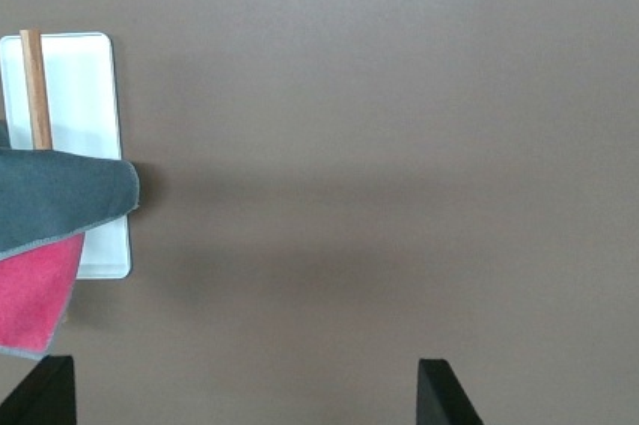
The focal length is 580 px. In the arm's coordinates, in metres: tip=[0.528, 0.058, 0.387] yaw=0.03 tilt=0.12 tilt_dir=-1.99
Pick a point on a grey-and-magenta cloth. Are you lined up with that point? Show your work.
Grey-and-magenta cloth: pixel (30, 204)
Going straight down, the gripper lands at: (297, 133)
Error right in the image ~ -0.202 m
Error up in the image ~ -0.032 m
Image right, in the arm's axes = (cos(yaw), sin(yaw)) = (cos(0.03), sin(0.03)) = (1.000, 0.030)
Image up, in the arm's axes = (-sin(yaw), cos(yaw)) = (-0.030, 1.000)
Move = error right * image right + error up * image up = -0.202 * (1.000, 0.030) + (-0.032) * (-0.030, 1.000) = (-0.201, -0.038) m
Goal = tip + move = (0.528, 0.058) + (-0.201, -0.038) = (0.327, 0.020) m
Length of the move = sqrt((-0.201)**2 + (-0.038)**2) = 0.205 m
Lined up (within 0.02 m)? 0.205 >= 0.02, so no
